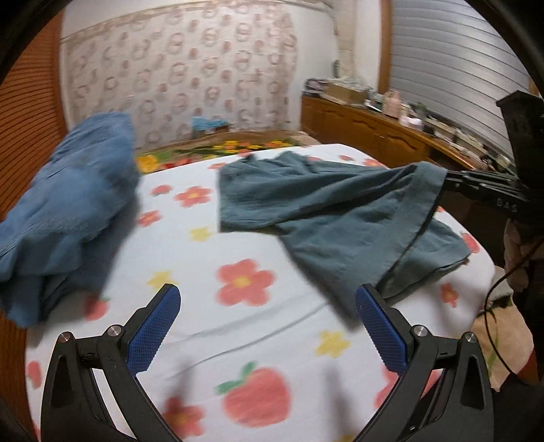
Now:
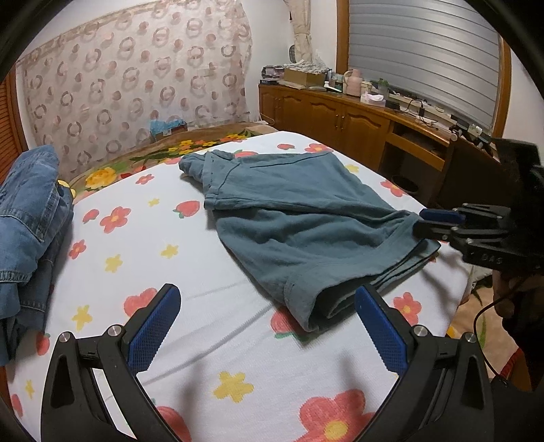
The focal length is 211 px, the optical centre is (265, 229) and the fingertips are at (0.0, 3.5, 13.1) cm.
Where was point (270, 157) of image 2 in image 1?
[337, 165]
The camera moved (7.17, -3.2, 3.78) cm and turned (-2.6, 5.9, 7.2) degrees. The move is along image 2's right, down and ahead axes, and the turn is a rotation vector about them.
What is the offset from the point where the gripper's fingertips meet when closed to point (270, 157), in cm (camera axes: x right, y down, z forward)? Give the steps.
In image 1: (337, 165)
Lens distortion: too large to triangulate
Depth ≈ 32.8 cm
Right of the camera ≈ 0.8 cm
Down from the camera ≈ -11.7 cm
From the fingertips = (right, down, depth) - fingertips = (0.8, -11.7, 32.8) - (0.0, 3.5, 13.1) = (0.8, -15.2, 19.7) cm
Between the fingers? no
